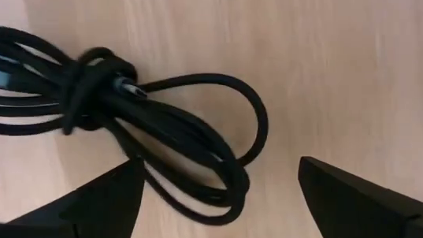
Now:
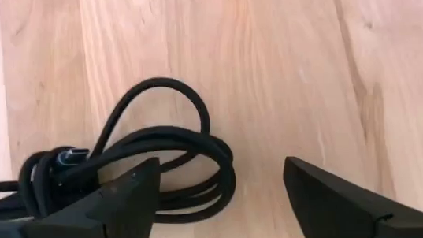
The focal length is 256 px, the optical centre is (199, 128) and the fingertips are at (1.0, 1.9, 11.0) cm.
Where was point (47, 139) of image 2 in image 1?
[76, 35]
